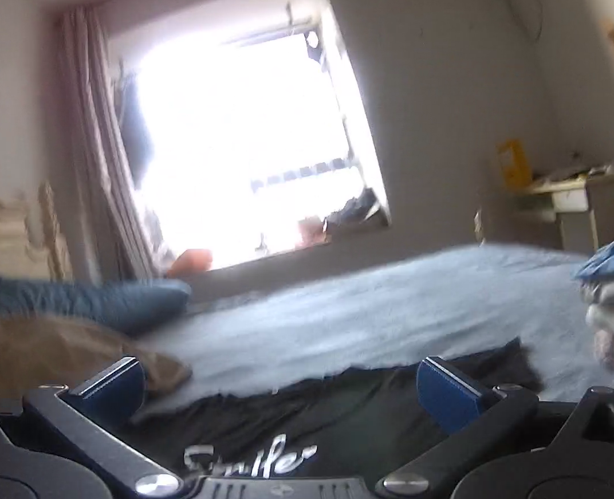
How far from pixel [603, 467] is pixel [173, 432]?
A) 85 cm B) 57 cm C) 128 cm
B
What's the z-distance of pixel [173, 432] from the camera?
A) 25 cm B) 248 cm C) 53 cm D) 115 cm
C
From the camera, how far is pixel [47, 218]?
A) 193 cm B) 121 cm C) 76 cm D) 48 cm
A
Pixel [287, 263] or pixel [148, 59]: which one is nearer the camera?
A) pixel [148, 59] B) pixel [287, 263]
B
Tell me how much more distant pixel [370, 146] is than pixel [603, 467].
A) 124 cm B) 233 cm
B
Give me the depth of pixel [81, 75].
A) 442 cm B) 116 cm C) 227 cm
C
